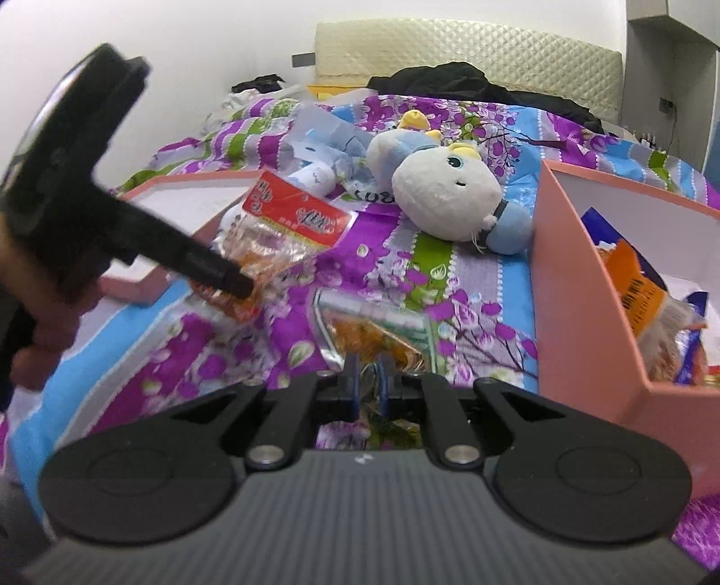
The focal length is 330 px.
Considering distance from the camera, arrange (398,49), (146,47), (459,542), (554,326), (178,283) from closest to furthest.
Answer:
(459,542) < (554,326) < (178,283) < (146,47) < (398,49)

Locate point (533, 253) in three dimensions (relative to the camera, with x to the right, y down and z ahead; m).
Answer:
(0.186, -0.029, 0.337)

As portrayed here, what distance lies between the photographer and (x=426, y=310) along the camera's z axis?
0.953ft

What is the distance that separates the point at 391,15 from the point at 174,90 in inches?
50.64

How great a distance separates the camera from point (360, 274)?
0.33m

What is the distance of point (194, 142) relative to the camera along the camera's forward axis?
856 mm

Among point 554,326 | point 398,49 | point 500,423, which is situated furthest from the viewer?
point 398,49

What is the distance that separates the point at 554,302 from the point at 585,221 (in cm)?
10.7

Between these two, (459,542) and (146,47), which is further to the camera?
(146,47)

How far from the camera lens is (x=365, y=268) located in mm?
347

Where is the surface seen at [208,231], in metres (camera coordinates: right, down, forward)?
(-0.203, -0.061, 0.395)

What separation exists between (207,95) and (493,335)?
195.0 centimetres

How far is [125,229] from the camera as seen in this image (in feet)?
0.39

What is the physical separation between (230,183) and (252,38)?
1898 millimetres

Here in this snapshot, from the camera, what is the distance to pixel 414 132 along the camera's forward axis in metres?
0.43

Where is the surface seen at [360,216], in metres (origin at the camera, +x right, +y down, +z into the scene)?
(-0.008, -0.087, 0.465)

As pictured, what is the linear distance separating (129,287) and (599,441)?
38.6 cm

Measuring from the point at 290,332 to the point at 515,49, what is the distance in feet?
6.27

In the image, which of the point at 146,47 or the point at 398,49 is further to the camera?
the point at 398,49

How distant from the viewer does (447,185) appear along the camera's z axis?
13.37 inches

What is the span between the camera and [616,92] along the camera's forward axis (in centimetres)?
126.0

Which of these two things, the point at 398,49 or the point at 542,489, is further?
the point at 398,49

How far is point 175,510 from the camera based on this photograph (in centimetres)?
3.6
